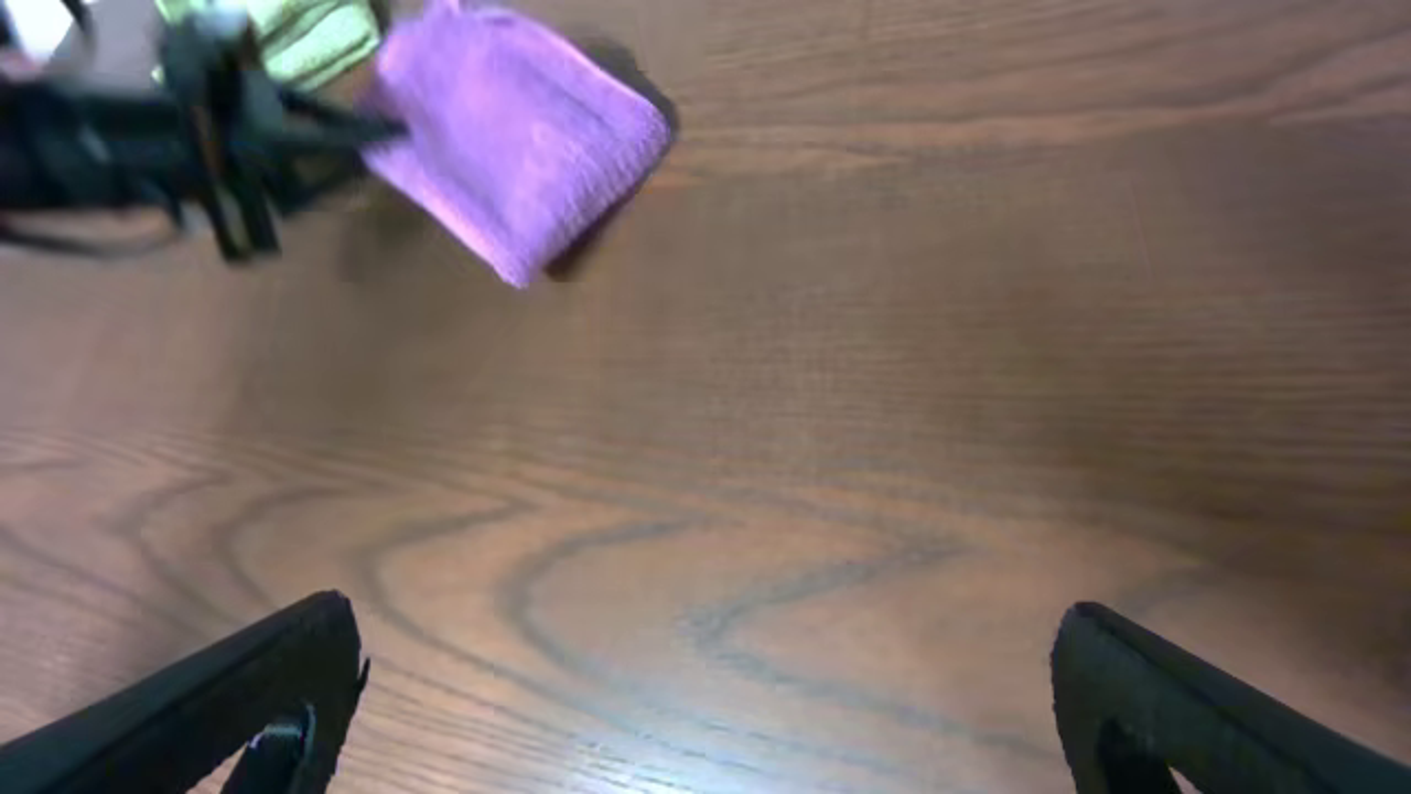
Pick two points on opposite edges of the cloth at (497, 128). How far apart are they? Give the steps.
Physical size ≈ 11.8 cm
Edges: (429, 211), (567, 45)
Size in the image = √((567 - 429)² + (211 - 45)²) = 216 px
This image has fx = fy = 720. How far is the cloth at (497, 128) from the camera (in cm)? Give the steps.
Distance from the camera = focal length × physical size / size in the image = 720 × 11.8 / 216 = 39.3 cm
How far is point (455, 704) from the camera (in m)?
0.32
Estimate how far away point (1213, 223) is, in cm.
27.7
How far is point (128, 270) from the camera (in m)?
0.56
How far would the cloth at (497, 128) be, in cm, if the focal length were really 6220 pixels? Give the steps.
Distance from the camera = focal length × physical size / size in the image = 6220 × 11.8 / 216 = 339.8 cm
